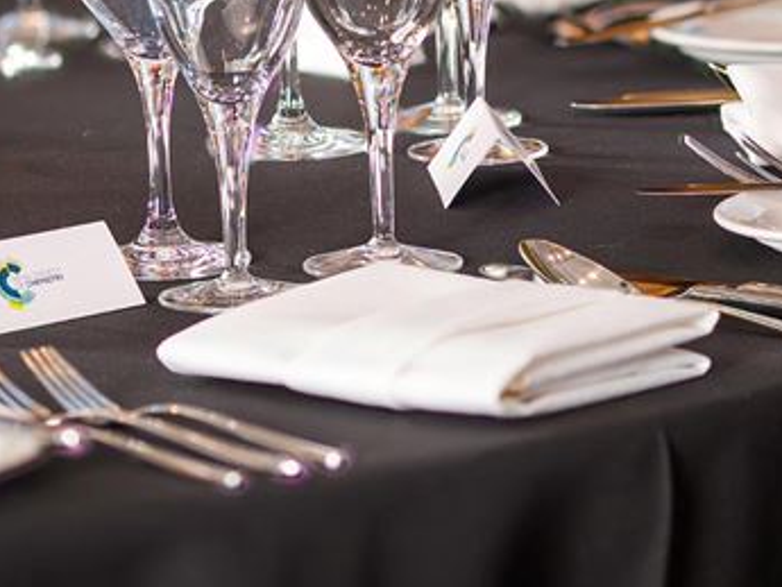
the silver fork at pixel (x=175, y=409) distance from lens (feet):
5.1
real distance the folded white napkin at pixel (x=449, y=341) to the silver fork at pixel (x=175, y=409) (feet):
0.4
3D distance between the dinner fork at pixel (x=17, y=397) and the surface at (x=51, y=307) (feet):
0.4
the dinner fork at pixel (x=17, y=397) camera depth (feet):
5.2
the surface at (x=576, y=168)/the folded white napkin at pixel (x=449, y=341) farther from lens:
surface at (x=576, y=168)
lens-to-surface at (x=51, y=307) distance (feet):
5.6
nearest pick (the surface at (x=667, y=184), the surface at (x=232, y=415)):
surface at (x=232, y=415)
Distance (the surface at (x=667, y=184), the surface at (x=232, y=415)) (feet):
1.3
